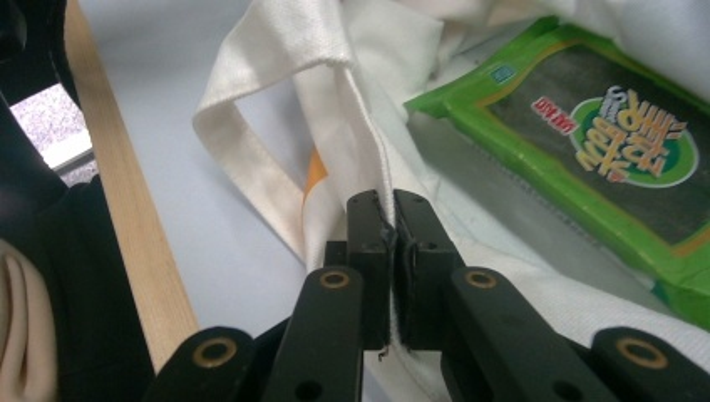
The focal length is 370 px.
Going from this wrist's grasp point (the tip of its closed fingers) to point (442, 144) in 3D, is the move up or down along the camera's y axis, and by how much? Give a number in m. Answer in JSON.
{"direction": "up", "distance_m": 0.035}

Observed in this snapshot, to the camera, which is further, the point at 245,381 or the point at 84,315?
the point at 84,315

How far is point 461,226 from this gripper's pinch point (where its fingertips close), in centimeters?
6.8

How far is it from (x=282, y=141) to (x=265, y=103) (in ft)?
0.109

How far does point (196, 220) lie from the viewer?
0.643 feet

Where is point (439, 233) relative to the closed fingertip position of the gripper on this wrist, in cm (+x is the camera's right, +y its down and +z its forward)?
(1.0, 0.1, -3.1)

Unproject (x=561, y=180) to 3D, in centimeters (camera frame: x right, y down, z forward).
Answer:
(8.3, -0.8, 14.5)

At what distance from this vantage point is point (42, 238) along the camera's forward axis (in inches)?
13.07

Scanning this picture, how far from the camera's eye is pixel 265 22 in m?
0.107

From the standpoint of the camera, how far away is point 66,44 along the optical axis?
30.9cm

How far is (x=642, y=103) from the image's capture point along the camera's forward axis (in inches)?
6.54

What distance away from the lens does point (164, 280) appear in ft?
0.618

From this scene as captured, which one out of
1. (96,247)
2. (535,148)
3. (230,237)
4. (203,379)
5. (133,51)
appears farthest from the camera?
(96,247)

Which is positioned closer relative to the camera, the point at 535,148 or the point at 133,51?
the point at 535,148

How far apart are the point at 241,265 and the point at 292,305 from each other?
34 millimetres

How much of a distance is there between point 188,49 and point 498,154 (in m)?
0.236

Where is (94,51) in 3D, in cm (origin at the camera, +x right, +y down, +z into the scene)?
(-20.9, -12.0, 29.0)

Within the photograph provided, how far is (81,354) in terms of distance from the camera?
28.5 centimetres

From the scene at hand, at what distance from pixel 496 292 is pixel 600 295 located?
0.275ft

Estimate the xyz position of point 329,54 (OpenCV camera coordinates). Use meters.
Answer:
(-0.007, -0.042, 0.103)

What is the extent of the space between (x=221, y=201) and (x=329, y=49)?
0.123 meters

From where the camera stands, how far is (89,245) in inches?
12.72

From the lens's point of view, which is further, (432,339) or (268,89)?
(268,89)

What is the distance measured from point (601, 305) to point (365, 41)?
150 millimetres

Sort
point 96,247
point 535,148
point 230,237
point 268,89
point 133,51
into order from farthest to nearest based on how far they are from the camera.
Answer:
point 96,247 > point 133,51 > point 268,89 > point 230,237 > point 535,148

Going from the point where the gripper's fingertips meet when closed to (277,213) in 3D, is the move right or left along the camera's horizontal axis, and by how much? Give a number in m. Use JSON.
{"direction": "left", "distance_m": 0.047}

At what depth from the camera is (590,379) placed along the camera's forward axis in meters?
0.047
